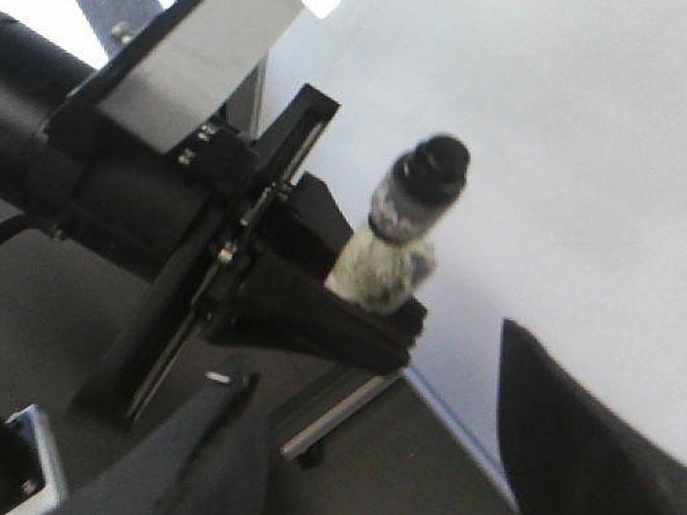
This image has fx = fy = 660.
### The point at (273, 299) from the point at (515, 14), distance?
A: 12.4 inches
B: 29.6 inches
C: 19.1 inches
A

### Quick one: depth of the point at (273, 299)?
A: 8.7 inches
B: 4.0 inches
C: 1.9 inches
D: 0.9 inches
A

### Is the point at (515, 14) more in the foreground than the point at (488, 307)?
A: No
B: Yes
B

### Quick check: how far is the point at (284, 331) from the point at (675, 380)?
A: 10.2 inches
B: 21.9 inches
A

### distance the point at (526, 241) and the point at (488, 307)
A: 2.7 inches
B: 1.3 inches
A

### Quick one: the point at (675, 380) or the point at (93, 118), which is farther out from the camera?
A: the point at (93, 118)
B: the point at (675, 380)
B

